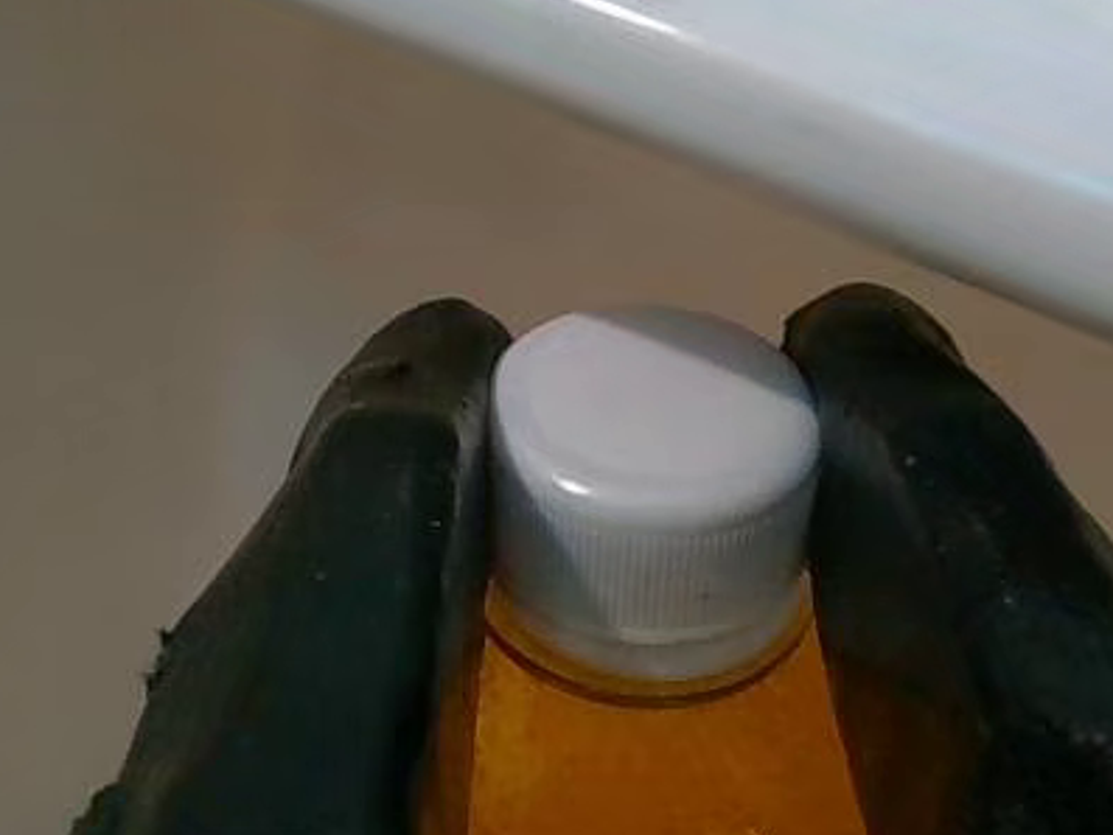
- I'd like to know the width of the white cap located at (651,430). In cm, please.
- 2.2cm.
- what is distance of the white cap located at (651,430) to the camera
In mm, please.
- 80mm.
